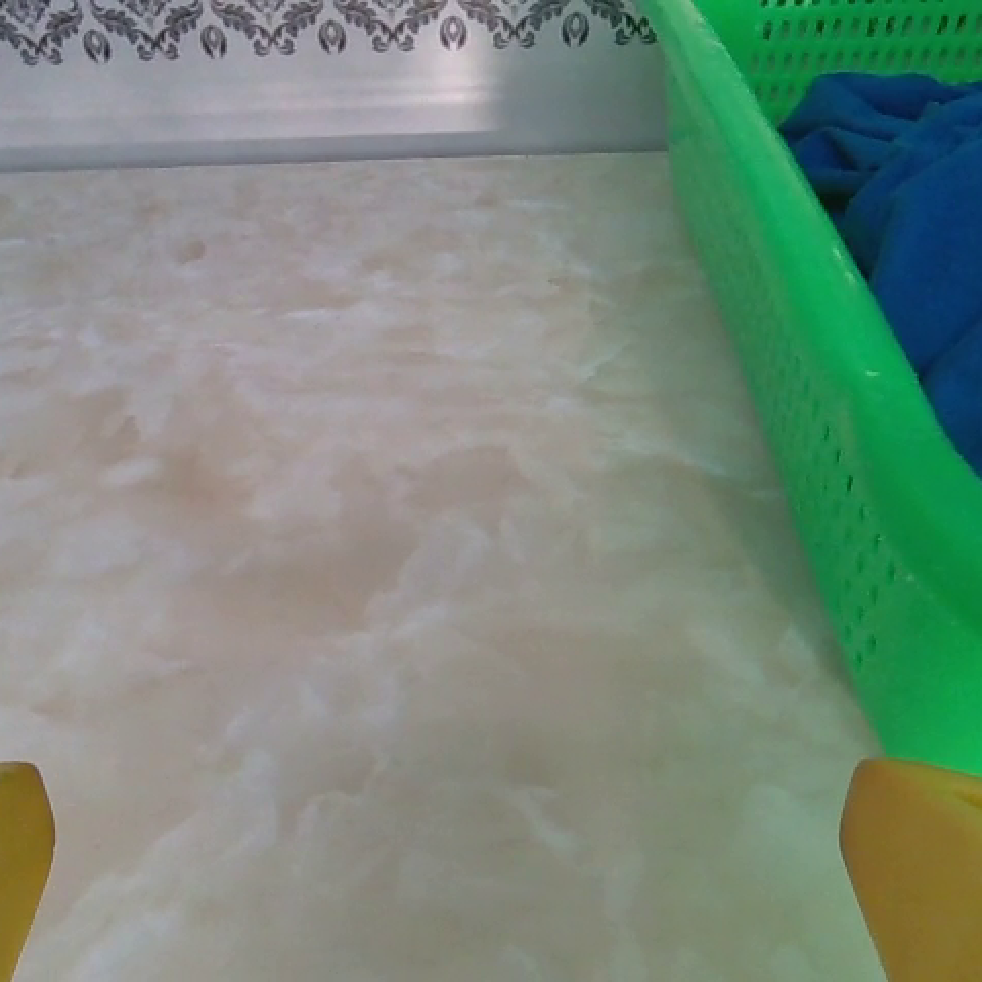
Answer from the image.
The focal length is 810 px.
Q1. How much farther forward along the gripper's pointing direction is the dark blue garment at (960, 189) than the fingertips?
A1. 15 centimetres.

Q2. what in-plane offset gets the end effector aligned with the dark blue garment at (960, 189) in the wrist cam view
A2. 13 centimetres right, 6 centimetres up.

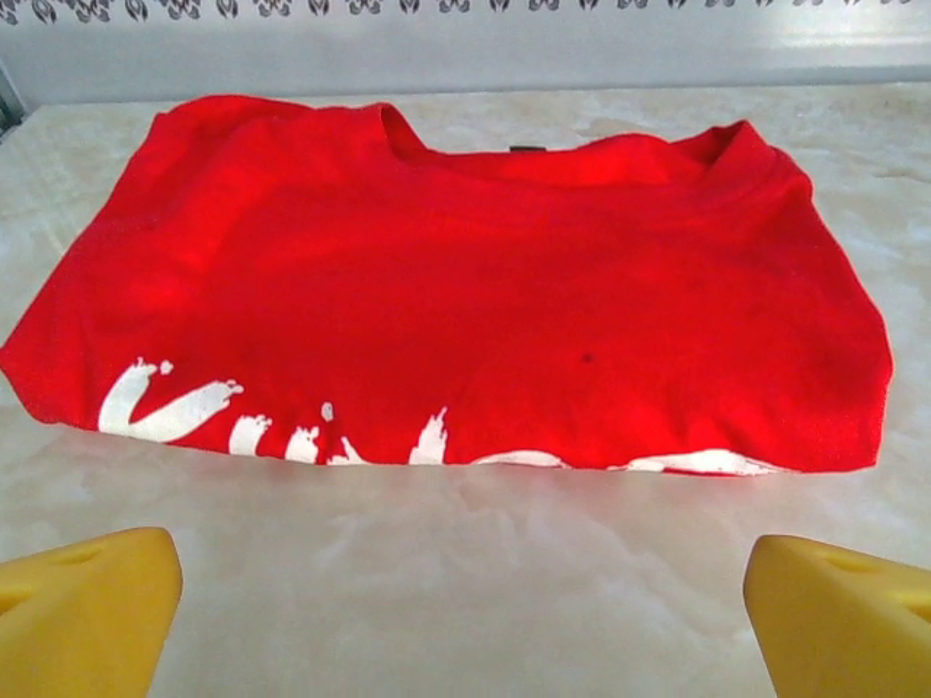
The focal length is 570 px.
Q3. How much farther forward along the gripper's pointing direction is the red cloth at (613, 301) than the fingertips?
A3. 9 centimetres.

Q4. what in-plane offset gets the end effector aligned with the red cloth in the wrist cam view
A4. 5 centimetres right, 1 centimetre up.

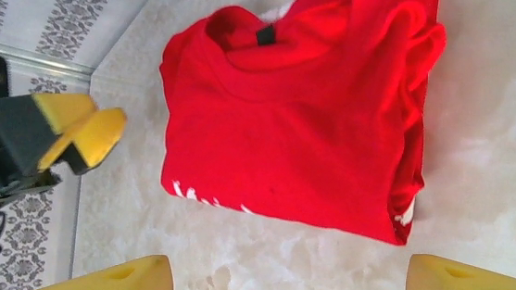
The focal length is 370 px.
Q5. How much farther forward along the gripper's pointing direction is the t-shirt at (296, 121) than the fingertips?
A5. 12 centimetres.

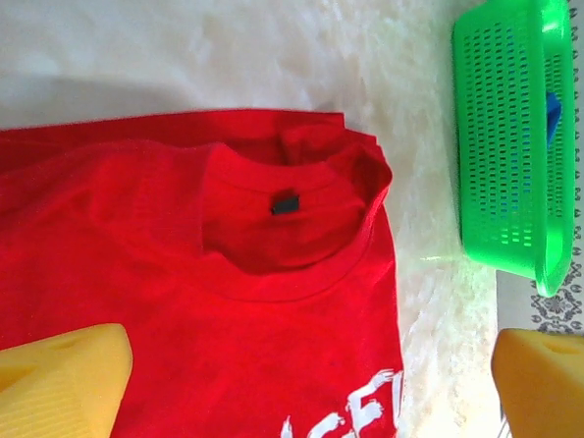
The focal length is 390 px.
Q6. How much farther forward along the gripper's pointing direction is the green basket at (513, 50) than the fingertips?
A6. 36 centimetres.

